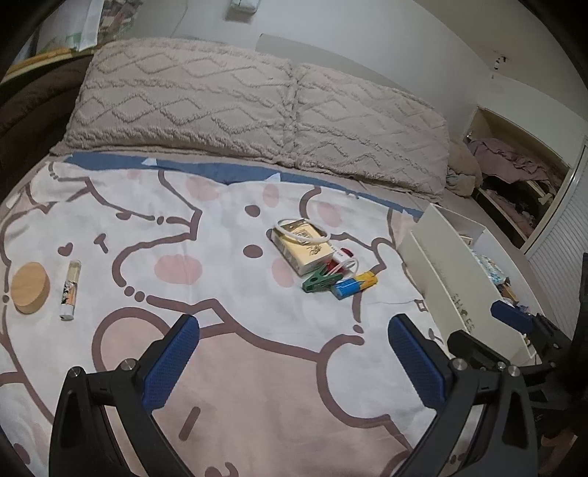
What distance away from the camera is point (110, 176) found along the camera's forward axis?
0.928 feet

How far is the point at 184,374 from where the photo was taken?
0.531 ft

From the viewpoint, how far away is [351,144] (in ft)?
1.954

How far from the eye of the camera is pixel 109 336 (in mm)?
153

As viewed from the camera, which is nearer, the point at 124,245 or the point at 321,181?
the point at 124,245

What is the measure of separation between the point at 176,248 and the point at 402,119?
0.793 m

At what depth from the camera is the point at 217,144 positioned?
476 millimetres

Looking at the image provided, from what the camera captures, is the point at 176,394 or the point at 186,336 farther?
the point at 176,394

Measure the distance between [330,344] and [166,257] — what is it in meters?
0.213

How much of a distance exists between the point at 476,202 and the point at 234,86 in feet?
4.697

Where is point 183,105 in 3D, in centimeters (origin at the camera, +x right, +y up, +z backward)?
(-26.1, 35.4, -41.4)

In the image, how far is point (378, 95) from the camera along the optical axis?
1.929 ft

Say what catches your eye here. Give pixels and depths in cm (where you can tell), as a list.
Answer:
- white box (437, 272): 30.8 cm
- open closet (514, 184)
- small tube (69, 289)
- blue-and-yellow battery (353, 285): 28.5 cm
- wooden disc (30, 287)
- green clothes peg (319, 280): 26.7 cm

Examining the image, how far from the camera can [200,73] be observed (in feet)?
1.339

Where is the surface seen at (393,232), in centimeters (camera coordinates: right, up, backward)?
(20.4, 3.9, -41.8)

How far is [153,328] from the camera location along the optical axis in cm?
18.0

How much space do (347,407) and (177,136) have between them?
0.593m
